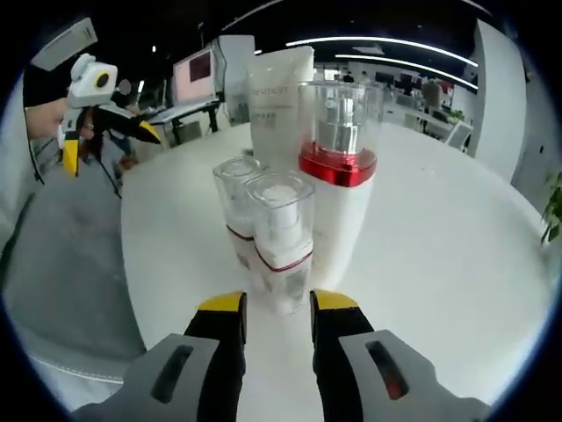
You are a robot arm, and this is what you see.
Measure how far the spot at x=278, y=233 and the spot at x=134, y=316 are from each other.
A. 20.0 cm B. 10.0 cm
A
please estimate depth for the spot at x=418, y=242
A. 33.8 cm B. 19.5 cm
B
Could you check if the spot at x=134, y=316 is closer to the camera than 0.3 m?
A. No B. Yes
B
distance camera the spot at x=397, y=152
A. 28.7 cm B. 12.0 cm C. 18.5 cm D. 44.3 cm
D
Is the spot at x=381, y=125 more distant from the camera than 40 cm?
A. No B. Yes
B
